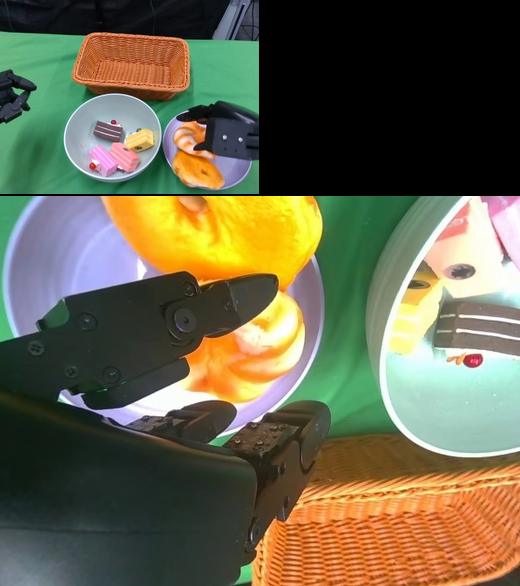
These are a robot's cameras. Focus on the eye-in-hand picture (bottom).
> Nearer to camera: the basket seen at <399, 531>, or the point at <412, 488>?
the point at <412, 488>
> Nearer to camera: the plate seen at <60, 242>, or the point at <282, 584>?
the plate seen at <60, 242>
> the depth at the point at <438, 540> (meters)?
0.397 meters
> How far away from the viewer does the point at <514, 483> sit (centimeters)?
27.0 centimeters
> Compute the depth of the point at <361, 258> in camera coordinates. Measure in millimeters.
235 millimeters
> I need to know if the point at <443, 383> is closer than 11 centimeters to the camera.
nope
